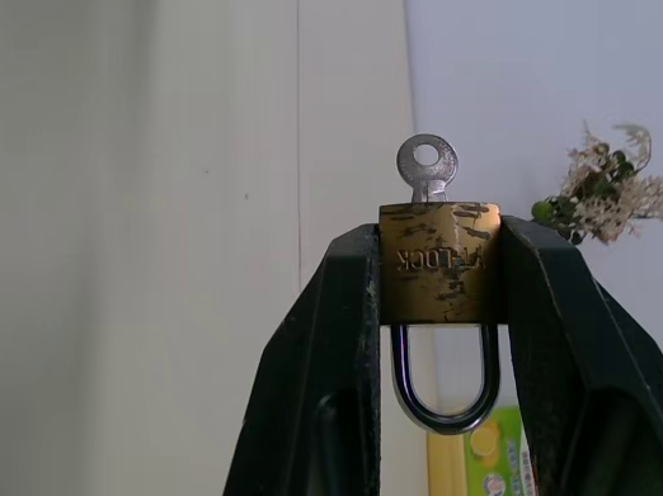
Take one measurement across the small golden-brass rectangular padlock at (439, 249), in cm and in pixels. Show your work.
Real size ≈ 2.2 cm
Edge pixels: (439, 202), (441, 322)
Size in the image = √((441 − 439)² + (322 − 202)²) = 120 px
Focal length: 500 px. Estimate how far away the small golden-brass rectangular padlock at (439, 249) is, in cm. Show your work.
Distance = focal length × real size / size in the image = 500 × 2.2 / 120 = 9.2 cm
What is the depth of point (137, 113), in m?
0.20
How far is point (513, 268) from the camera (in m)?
0.09
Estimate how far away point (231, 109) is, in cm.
27.3
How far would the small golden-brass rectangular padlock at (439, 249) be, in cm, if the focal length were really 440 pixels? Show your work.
Distance = focal length × real size / size in the image = 440 × 2.2 / 120 = 8.1 cm
